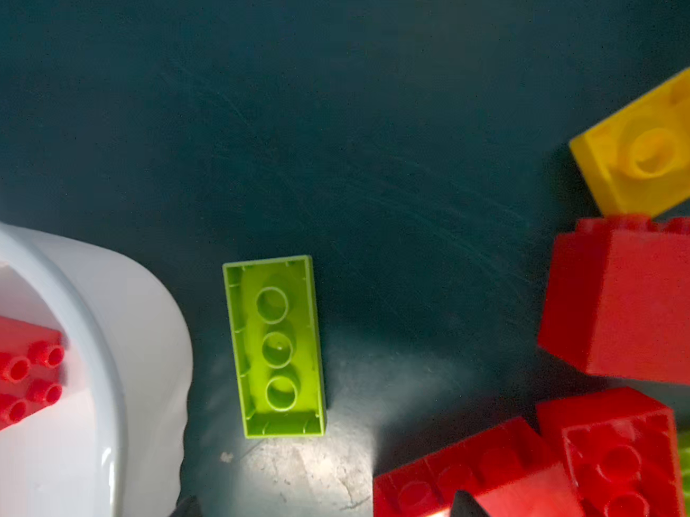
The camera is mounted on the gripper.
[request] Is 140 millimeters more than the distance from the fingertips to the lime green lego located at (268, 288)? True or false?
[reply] true
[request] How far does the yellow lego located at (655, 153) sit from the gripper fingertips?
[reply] 136 millimeters
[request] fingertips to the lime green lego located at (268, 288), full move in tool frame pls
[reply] left by 20 millimeters, up by 30 millimeters, forward by 60 millimeters
